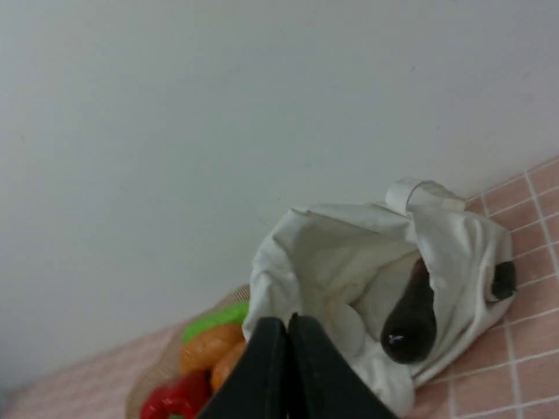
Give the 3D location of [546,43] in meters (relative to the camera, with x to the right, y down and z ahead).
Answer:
(0.247, -0.153, 0.498)

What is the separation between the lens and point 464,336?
42.1 cm

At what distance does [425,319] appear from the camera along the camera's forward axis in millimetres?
421

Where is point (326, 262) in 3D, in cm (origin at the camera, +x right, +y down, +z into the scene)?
(4.7, 5.3, 52.4)

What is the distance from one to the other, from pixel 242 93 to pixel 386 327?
298mm

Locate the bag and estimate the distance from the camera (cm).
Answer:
(335,267), 53.1 cm

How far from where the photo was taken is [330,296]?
20.87 inches

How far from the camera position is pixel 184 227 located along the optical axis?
698 mm

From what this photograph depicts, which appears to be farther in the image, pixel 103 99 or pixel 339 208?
pixel 103 99

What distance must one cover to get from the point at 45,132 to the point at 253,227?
28.1 cm

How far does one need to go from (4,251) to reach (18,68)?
308mm

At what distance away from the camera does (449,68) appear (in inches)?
20.64

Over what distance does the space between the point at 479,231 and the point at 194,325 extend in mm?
381

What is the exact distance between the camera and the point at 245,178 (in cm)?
63.8

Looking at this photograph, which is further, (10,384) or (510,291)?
(10,384)

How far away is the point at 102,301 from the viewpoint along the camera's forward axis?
0.818 meters

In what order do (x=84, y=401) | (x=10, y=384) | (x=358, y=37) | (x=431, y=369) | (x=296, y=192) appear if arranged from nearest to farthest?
(x=431, y=369)
(x=358, y=37)
(x=296, y=192)
(x=84, y=401)
(x=10, y=384)

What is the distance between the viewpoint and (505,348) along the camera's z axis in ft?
1.400
